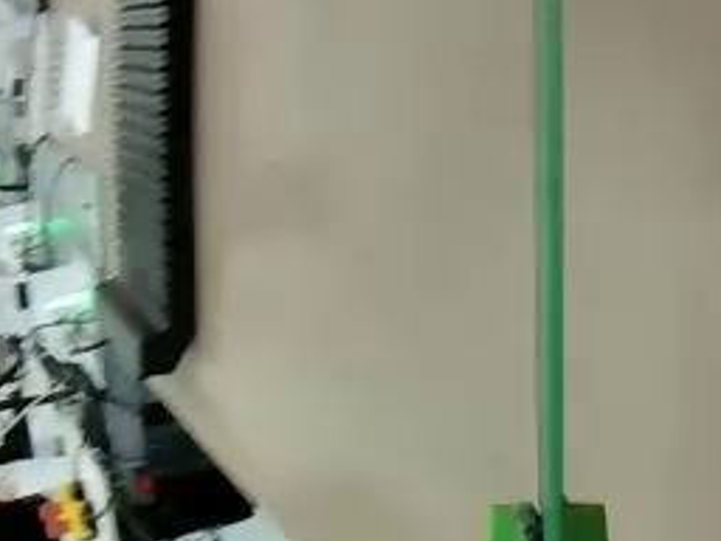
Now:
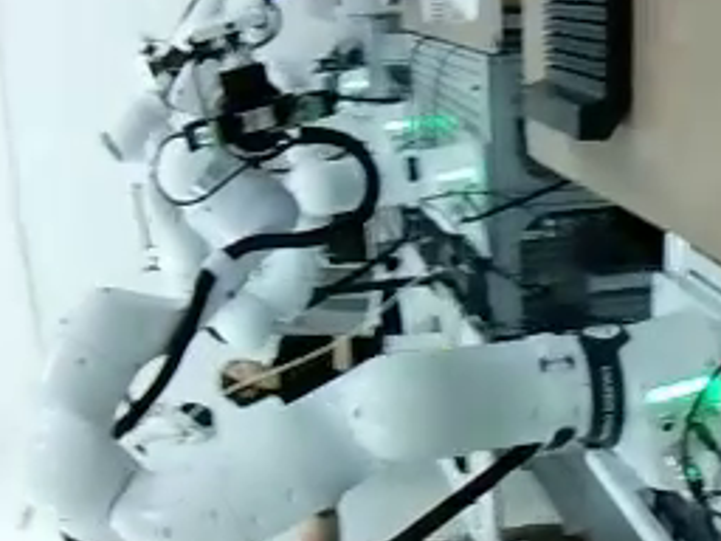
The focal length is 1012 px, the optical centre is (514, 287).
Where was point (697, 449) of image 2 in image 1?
out of view
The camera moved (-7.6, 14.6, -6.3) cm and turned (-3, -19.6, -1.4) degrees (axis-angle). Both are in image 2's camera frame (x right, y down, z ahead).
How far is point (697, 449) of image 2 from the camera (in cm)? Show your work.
Match in image 1: out of view, so can't triangulate
Estimated depth: about 103.3 cm
